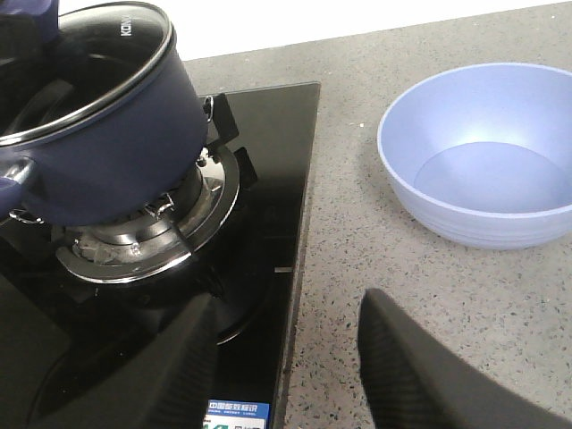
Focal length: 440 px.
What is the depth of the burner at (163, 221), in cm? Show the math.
Real size ≈ 16.0 cm
Endpoints: (68, 271), (239, 182)
Apparent size = √((239 - 68)² + (271 - 182)²) = 193 px
Depth = focal length × real size / apparent size = 440 × 16.0 / 193 = 36.5 cm
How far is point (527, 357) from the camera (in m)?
0.25
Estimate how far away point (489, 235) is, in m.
0.25
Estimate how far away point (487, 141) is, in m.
0.35
